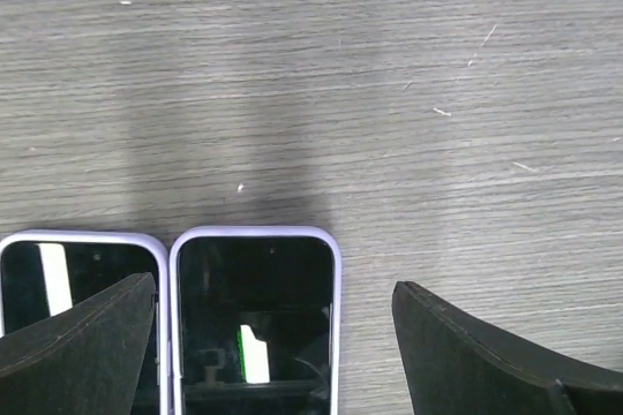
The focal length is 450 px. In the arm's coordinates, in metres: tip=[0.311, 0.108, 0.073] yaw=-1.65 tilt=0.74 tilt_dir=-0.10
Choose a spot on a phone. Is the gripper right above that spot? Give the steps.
Phone: pixel (253, 289)
Going straight down, the gripper lands at: (271, 263)
Gap right in the image ≈ -0.008 m
Gap up in the image ≈ -0.012 m
Image right, in the arm's axes = (cos(yaw), sin(yaw)) = (cos(-1.65), sin(-1.65)) = (-0.079, -0.997)
Image up, in the arm's axes = (-sin(yaw), cos(yaw)) = (0.997, -0.079)
Move = gap right × image right + gap up × image up = -0.008 × (-0.079, -0.997) + (-0.012) × (0.997, -0.079) = (-0.011, 0.009) m
New position = tip + move = (0.311, 0.108) + (-0.011, 0.009) = (0.300, 0.117) m
Distance to move = √((-0.011)² + 0.009²) = 0.014 m
Lined up (within 0.02 m)? 0.014 < 0.02, so yes
